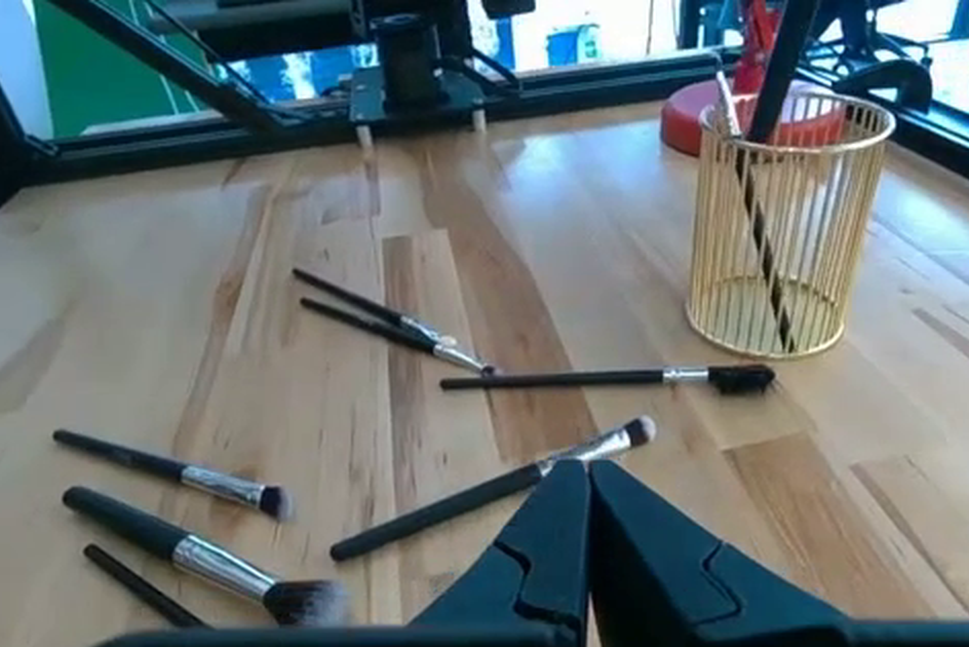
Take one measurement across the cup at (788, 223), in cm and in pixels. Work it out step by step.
Actual span ≈ 7.6 cm
Opposite edges: (695, 200), (862, 242)
Span in pixels = √((862 - 695)² + (242 - 200)²) = 172 px
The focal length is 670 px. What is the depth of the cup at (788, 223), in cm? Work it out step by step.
Depth = focal length · actual span / span in pixels = 670 · 7.6 / 172 = 29.6 cm
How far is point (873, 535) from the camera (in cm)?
23.1
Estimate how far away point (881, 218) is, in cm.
42.2
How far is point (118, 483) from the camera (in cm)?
27.5
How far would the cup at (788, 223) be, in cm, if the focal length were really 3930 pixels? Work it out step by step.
Depth = focal length · actual span / span in pixels = 3930 · 7.6 / 172 = 173.7 cm
